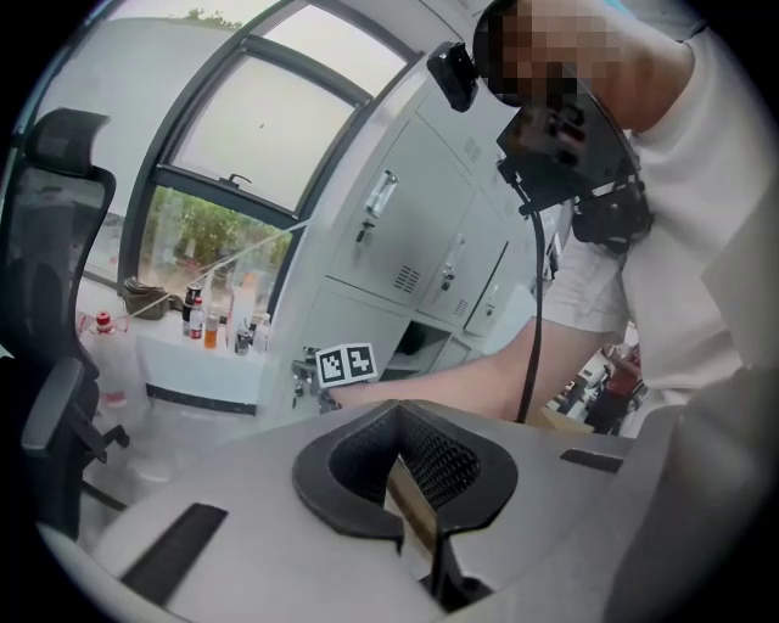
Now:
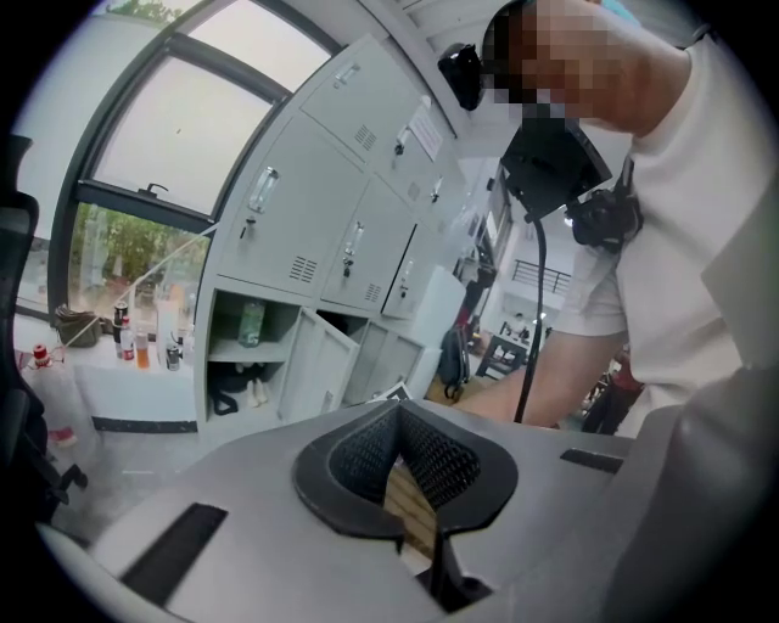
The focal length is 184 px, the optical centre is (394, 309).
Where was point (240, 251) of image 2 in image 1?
[355, 254]
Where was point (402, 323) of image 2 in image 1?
[478, 339]
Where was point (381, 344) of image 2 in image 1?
[461, 360]
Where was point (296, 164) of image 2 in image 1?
[412, 171]
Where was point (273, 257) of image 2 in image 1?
[382, 264]
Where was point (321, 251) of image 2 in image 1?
[426, 262]
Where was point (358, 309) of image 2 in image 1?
[445, 323]
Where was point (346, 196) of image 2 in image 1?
[453, 208]
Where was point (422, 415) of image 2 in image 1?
on the gripper
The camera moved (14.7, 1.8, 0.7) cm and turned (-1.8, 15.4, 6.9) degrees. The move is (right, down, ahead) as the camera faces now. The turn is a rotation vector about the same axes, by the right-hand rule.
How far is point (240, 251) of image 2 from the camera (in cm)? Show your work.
In image 1: (355, 254)
Lens distortion: too large to triangulate
Estimated depth ≈ 34.6 cm
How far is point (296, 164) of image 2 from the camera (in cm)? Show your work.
In image 1: (412, 171)
Lens distortion: too large to triangulate
Estimated depth ≈ 35.8 cm
